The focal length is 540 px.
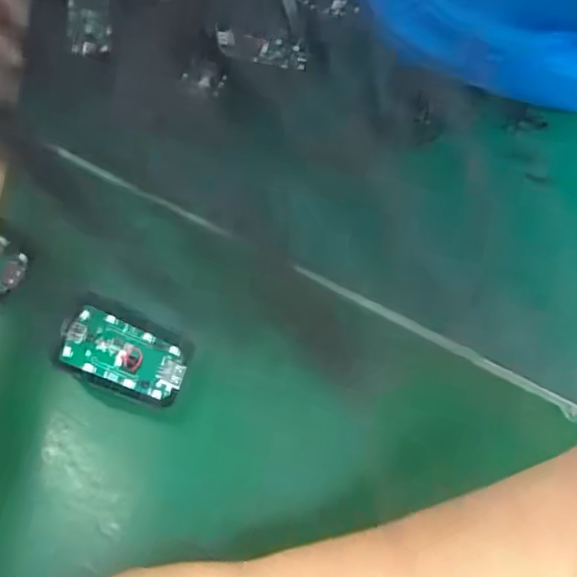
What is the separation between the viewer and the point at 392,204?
1.259ft

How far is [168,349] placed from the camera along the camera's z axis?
0.929 ft

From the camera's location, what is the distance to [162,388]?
27.6 centimetres

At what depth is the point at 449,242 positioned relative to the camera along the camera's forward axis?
0.353 metres

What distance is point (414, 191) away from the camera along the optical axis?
0.374 metres

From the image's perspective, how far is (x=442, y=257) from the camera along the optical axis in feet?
1.161

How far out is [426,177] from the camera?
1.214 ft

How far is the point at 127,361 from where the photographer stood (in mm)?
271

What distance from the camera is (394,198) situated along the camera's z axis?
15.10 inches
